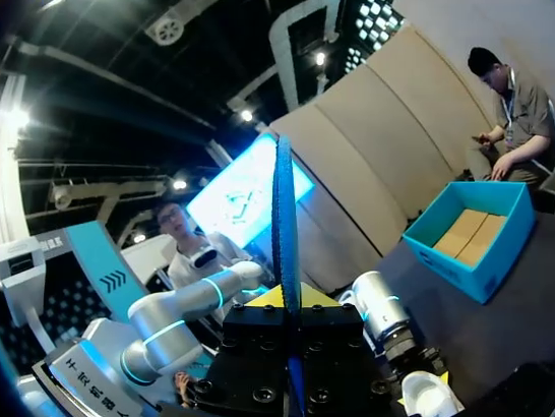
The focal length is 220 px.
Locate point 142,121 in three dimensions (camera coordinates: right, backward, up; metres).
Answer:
(-2.745, -3.432, 1.713)

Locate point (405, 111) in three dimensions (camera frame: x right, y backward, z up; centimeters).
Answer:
(140.8, -190.6, 109.3)

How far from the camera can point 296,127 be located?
1.99 metres

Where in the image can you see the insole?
(285,211)

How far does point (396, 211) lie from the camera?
2.09 meters

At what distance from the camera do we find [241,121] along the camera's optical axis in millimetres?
5308

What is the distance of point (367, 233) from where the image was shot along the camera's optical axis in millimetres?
1953

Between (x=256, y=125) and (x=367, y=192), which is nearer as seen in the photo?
(x=367, y=192)

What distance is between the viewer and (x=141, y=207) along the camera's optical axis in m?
4.88

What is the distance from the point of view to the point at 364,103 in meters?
2.01

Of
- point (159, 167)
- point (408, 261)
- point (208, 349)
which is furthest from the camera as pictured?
point (159, 167)

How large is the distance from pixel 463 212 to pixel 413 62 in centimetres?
209.9

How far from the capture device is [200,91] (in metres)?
3.82

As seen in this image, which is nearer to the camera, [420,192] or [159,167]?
[420,192]

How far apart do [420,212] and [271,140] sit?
181.3 centimetres

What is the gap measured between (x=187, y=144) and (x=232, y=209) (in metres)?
3.93

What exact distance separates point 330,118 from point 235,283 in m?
2.06

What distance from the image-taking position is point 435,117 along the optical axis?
5.797 ft
